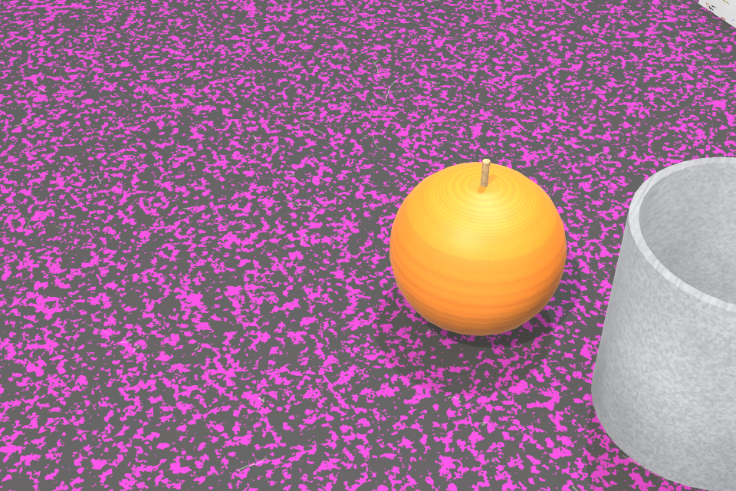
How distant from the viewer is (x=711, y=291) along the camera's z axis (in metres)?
0.390

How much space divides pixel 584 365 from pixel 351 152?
151 millimetres

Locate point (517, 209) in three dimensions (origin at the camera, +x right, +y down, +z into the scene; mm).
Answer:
(50, -12, 369)

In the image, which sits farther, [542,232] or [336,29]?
[336,29]

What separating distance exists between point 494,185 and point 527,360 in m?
0.065

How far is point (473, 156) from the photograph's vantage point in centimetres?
48.4

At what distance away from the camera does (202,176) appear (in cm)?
47.0

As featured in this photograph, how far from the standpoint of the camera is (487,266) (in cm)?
36.3

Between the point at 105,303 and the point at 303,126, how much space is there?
0.441ft

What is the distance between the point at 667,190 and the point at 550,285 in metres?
0.052

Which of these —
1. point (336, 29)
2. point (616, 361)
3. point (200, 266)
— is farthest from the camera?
point (336, 29)

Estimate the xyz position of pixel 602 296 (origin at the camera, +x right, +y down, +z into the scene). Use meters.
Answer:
(0.089, 0.019, 0.418)

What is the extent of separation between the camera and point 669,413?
1.106 feet

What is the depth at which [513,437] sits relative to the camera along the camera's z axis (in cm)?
36.6

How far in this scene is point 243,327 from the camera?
403 millimetres

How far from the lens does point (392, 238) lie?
0.388 metres

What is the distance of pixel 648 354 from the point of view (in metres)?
0.332

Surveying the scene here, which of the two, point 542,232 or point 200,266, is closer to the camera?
point 542,232

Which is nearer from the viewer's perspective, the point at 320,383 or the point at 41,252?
the point at 320,383

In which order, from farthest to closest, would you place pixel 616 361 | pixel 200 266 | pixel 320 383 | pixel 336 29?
1. pixel 336 29
2. pixel 200 266
3. pixel 320 383
4. pixel 616 361

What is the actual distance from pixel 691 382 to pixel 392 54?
0.272 metres

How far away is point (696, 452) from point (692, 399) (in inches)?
0.90

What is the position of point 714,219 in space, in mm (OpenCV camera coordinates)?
(116, -9, 369)
